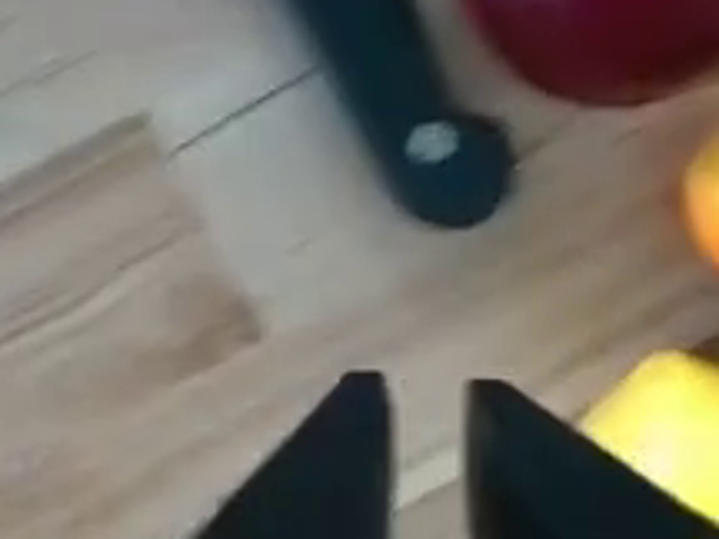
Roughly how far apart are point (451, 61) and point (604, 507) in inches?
4.33

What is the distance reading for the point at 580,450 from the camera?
0.09m

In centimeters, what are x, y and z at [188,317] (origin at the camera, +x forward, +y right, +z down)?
(17.6, -2.8, 0.8)

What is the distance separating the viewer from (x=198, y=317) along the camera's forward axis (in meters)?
0.18

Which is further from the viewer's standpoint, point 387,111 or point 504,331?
point 504,331

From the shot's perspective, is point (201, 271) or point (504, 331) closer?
point (201, 271)

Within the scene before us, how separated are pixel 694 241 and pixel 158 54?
0.10 m

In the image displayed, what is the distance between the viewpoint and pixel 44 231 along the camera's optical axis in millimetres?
164

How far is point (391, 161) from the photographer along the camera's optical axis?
168 mm

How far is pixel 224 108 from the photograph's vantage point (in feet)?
0.54

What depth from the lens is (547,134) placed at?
18.4 centimetres

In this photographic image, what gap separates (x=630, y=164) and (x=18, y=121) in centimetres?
10.4

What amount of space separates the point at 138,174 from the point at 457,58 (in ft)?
0.18

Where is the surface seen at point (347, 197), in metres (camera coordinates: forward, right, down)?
(0.178, -0.002, -0.012)

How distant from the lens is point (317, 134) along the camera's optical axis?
0.17 metres

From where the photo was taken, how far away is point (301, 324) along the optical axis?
18.3 centimetres
